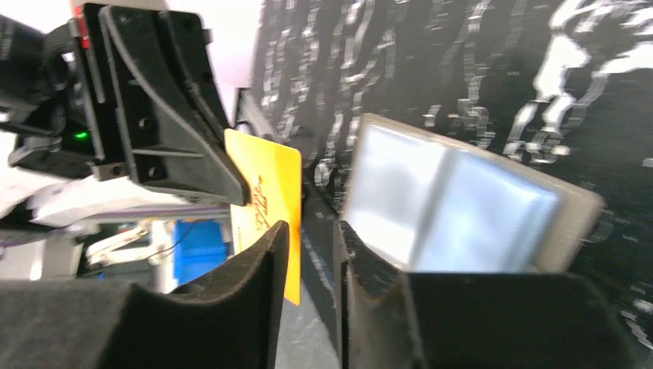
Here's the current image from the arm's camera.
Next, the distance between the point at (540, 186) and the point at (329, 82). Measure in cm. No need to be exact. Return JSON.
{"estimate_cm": 26}
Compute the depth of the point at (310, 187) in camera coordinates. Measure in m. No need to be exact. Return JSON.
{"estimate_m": 0.41}
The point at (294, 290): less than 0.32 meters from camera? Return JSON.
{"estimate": true}
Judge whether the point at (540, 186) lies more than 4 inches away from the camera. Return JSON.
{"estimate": true}
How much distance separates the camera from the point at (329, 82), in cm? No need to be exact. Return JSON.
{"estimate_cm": 37}
